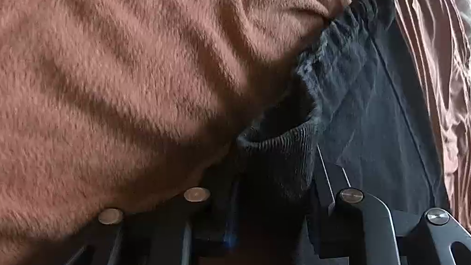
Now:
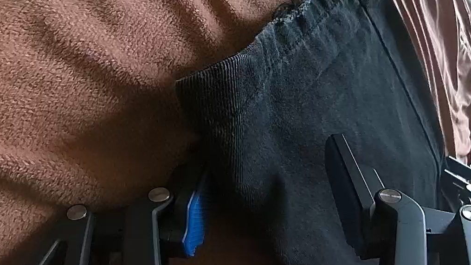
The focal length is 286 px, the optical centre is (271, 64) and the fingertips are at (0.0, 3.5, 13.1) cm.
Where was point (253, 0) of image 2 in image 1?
[268, 30]
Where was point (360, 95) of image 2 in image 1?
[366, 131]
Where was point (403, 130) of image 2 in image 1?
[401, 158]
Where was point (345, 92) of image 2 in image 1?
[355, 131]
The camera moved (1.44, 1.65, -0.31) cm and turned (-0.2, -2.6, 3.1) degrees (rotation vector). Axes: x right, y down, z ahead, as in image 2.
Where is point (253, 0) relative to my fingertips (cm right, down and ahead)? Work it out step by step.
Same point in image 1: (268, 30)
Lens distortion: small
With the camera's turn undone = (268, 30) rotated by (0.2, 2.6, -3.1) degrees = (279, 29)
Shift in y = 29 - 0 = 29 px
Pixels from centre = 29 - 64 = -35 px
Depth = (focal length * move down - pixels from centre * move ahead) / shift = (286 * 1.65 - (-35) * (-0.31)) / 29 = (471.9 - 10.85) / 29 = 461.05 / 29 = 15.9 cm
Right of the camera = (x - centre x) * depth / focal length = (253 - 271) * 15.9 / 286 = -1.0 cm
Down from the camera = (y - centre y) * depth / focal length = (0 - 64) * 15.9 / 286 = -3.6 cm
From the fingertips = (right, down, depth) - fingertips = (-1.0, -3.6, 15.9) - (0.0, 3.5, 13.1) = (-1.0, -7.1, 2.8) cm
Is that point where the fingertips would close? no
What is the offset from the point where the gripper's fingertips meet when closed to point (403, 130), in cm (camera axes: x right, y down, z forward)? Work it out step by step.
Same point in image 1: (401, 158)
Lens distortion: too large to triangulate
Depth by eye ~ 22.4 cm
Right of the camera ~ 11.4 cm
Down from the camera ~ 5.6 cm
From the fingertips = (right, down, depth) - fingertips = (11.4, 5.6, 22.4) - (0.0, 3.5, 13.1) = (11.4, 2.1, 9.3) cm
Is that point where the fingertips would close? no
